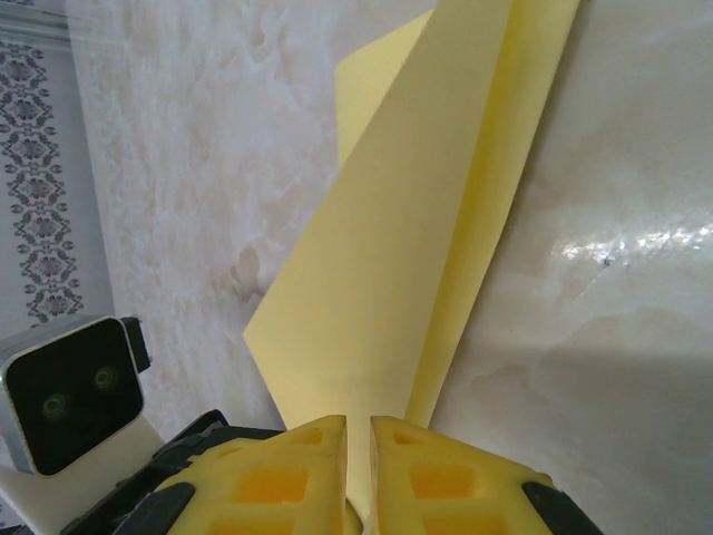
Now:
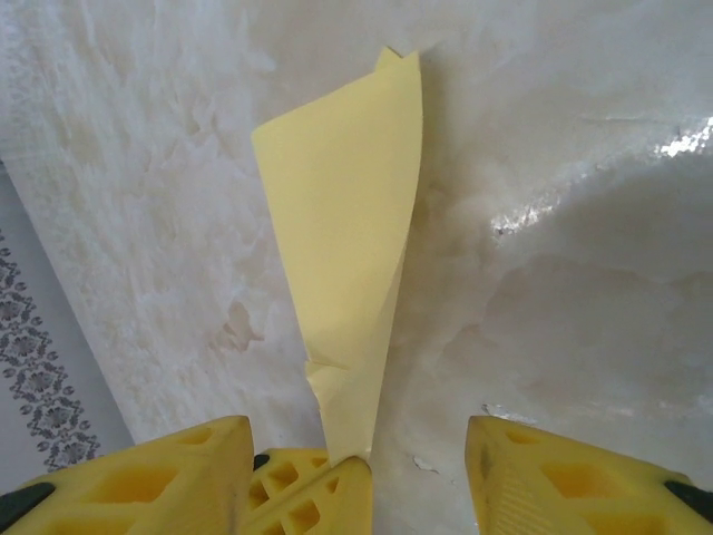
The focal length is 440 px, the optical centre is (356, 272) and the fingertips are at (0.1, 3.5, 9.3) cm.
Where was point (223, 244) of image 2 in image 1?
[254, 180]
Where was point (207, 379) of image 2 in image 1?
[201, 318]
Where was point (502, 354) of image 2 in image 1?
[548, 417]
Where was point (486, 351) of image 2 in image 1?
[527, 404]
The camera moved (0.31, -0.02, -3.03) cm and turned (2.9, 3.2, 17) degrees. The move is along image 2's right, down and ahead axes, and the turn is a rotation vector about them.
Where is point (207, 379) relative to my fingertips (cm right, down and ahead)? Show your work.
Match in image 1: (201, 318)
Lens distortion: small
Corrected for the turn = (201, 318) rotated by (-2.9, -3.2, -17) degrees = (196, 390)
Parallax in x = 196 - 207 = -11 px
Pixels from centre = 196 - 356 = -160 px
Depth = (focal length × move right - pixels from centre × move ahead) / parallax = (440 × 0.31 - (-160) × (-3.03)) / (-11) = (136.4 - 484.8) / (-11) = -348.4 / (-11) = 31.7 cm
Right of the camera = (x - centre x) × depth / focal length = (207 - 356) × 31.7 / 440 = -10.7 cm
Down from the camera = (y - centre y) × depth / focal length = (379 - 272) × 31.7 / 440 = 7.7 cm
From the fingertips = (right, down, depth) - fingertips = (-10.7, 7.7, 31.7) - (0.1, 3.5, 9.3) = (-10.8, 4.2, 22.4) cm
Between the fingers? no
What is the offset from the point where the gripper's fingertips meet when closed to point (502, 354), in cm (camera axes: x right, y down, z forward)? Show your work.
Match in image 1: (548, 417)
Lens distortion: small
Corrected for the turn = (548, 417) rotated by (-2.9, -3.2, -17) degrees = (559, 379)
Parallax in x = 559 - 502 = 57 px
Pixels from centre = 559 - 356 = 203 px
Depth = (focal length × move right - pixels from centre × move ahead) / parallax = (440 × 0.31 - 203 × (-3.03)) / 57 = (136.4 - (-615.09)) / 57 = 751.49 / 57 = 13.2 cm
Right of the camera = (x - centre x) × depth / focal length = (502 - 356) × 13.2 / 440 = 4.4 cm
Down from the camera = (y - centre y) × depth / focal length = (354 - 272) × 13.2 / 440 = 2.5 cm
From the fingertips = (right, down, depth) - fingertips = (4.4, 2.5, 13.2) - (0.1, 3.5, 9.3) = (4.3, -1.0, 3.9) cm
Between the fingers? no
